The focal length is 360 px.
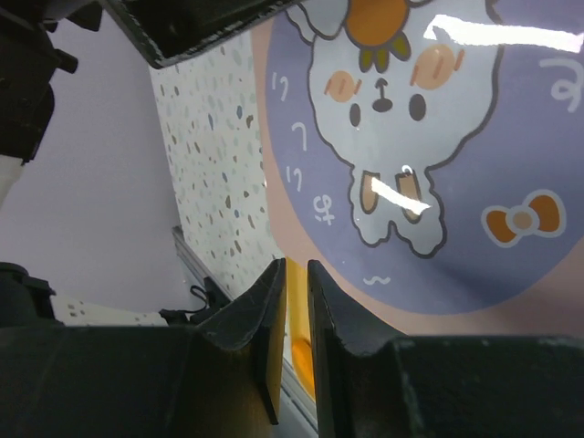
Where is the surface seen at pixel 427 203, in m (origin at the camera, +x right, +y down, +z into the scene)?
(0.049, -0.008, 0.137)

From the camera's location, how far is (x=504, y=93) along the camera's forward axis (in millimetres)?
105

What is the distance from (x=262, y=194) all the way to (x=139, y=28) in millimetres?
285

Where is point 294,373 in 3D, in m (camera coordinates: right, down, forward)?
(-0.007, 0.202, 0.484)

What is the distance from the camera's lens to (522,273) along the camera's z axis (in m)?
0.114

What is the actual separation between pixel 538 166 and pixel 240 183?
0.370 metres

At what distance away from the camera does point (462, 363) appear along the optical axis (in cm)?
3.2

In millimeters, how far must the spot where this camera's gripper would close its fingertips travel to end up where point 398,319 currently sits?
64

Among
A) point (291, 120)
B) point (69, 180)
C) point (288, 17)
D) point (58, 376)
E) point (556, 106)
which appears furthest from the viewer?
point (69, 180)

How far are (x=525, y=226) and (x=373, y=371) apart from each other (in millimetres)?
92

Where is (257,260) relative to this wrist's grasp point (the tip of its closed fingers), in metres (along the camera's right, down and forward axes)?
(-0.053, 0.029, 0.322)

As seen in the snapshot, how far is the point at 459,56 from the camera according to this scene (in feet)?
0.371

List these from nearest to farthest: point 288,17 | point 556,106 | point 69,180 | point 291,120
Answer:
point 556,106 < point 288,17 < point 291,120 < point 69,180

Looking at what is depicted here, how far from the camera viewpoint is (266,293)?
0.339 feet

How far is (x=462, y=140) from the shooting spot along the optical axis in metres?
0.120

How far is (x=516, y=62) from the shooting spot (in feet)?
0.329

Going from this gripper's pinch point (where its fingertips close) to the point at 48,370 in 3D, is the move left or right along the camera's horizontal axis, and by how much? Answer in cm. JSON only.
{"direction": "left", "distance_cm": 2.1}

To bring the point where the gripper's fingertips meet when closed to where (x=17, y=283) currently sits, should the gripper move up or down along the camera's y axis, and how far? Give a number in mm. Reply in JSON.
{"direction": "down", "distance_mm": 40}

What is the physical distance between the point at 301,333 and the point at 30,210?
565 mm

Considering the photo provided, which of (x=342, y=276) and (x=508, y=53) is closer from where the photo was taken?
(x=508, y=53)

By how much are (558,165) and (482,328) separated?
64mm

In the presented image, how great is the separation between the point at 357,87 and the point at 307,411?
0.450m

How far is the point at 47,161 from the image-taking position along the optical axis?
0.633 m

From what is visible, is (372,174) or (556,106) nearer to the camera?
(556,106)

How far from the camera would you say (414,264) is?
15.3 cm

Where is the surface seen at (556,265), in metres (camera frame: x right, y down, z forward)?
(0.076, 0.012, 0.105)

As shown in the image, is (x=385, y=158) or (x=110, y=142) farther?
(x=110, y=142)
